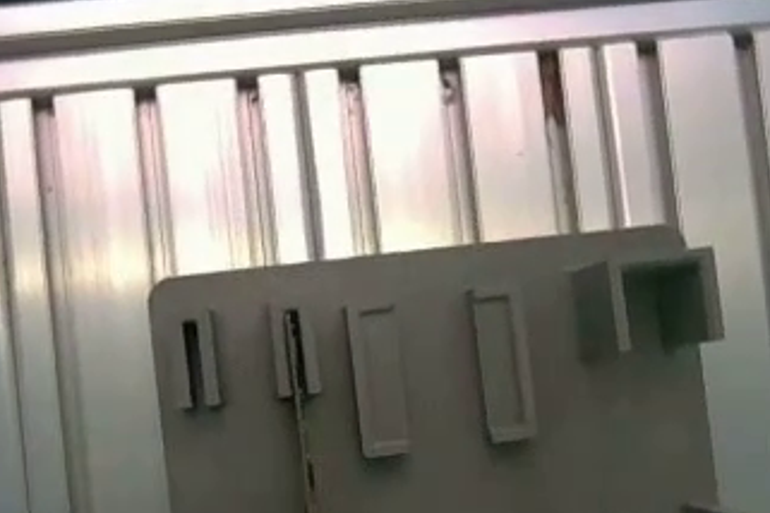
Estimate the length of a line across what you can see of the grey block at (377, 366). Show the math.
Actual size ≈ 5.3 cm
Edge pixels: (371, 310), (387, 455)
Size in the image = √((387 - 371)² + (455 - 310)²) = 146 px
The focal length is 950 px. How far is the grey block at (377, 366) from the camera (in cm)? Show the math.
Depth = focal length × actual size / size in the image = 950 × 5.3 / 146 = 34.5 cm
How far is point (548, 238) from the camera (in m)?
0.363
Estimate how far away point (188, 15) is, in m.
0.368
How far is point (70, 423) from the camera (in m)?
0.365
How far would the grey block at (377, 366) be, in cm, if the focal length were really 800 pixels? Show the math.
Depth = focal length × actual size / size in the image = 800 × 5.3 / 146 = 29.0 cm
